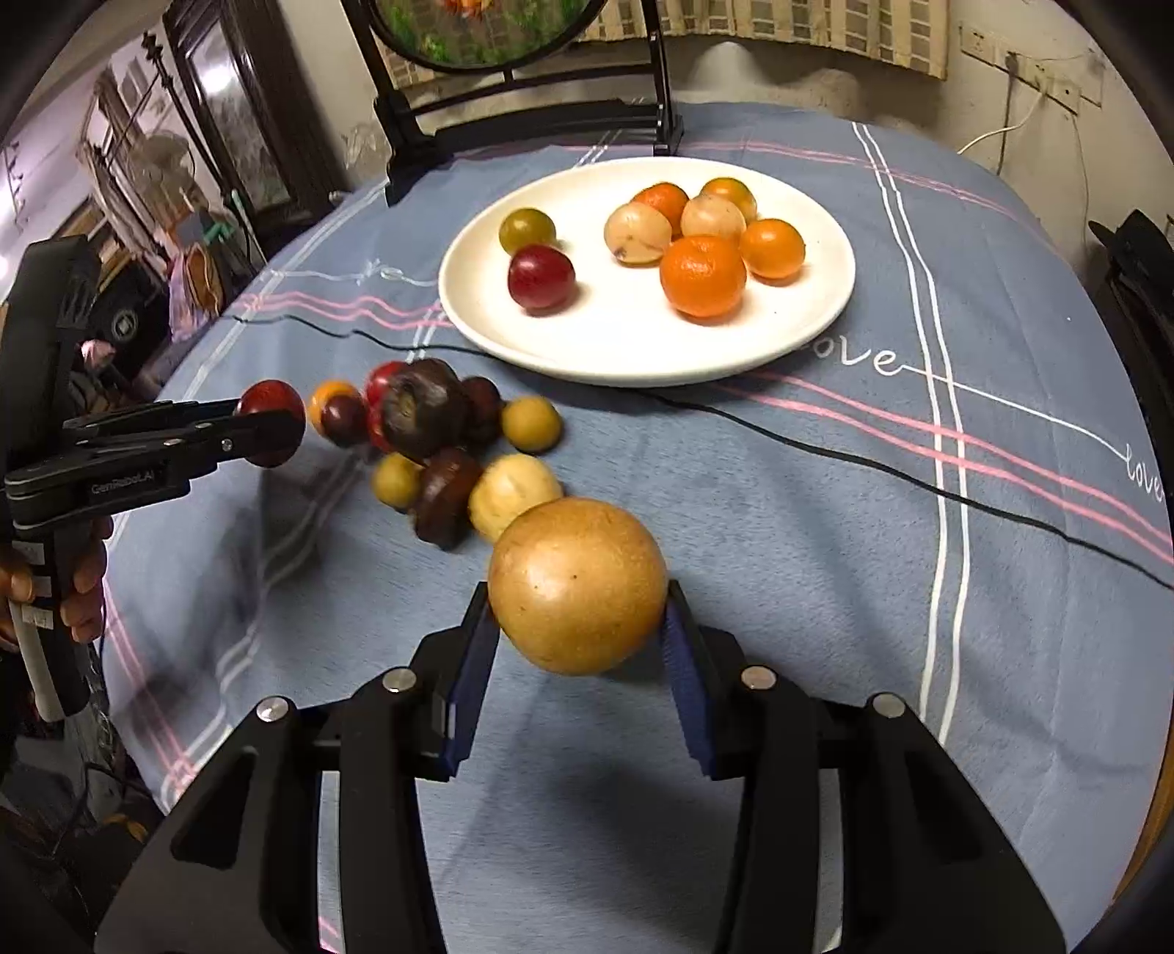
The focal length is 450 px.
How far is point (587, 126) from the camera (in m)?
0.391
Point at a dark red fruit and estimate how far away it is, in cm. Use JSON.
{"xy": [540, 279], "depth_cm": 23.0}
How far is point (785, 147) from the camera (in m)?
0.330
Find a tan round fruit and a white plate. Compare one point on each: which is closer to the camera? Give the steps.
Tan round fruit: pixel (577, 571), depth ≈ 9.9 cm
White plate: pixel (617, 336), depth ≈ 23.3 cm
Depths: 9.9 < 23.3
Closer: tan round fruit
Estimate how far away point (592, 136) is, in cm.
43.5
